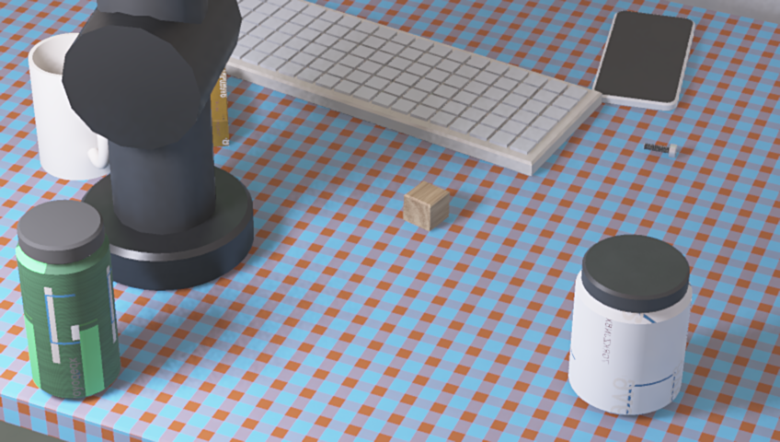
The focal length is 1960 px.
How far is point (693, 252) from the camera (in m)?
1.52
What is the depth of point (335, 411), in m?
1.36
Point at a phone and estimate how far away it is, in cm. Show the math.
Location: (645, 60)
Opposite edges: (604, 51), (684, 69)
Span in the image = sqrt((684 - 604)**2 + (69 - 51)**2) = 82 px
Real span ~ 7.4 cm
Depth = focal length * real span / span in the image = 1960 * 7.4 / 82 = 176.9 cm
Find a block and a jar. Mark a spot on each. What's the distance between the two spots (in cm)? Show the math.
Block: at (426, 205), depth ~ 152.2 cm
Jar: at (68, 298), depth ~ 131.3 cm
Offset across the image ~ 25.2 cm
Depth offset = 152.2 - 131.3 = 20.9 cm
Total distance = sqrt(offset across the image**2 + depth offset**2) = sqrt(25.2**2 + 20.9**2) = 32.7 cm
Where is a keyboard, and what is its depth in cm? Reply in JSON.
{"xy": [408, 83], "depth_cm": 168.3}
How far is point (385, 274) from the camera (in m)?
1.49
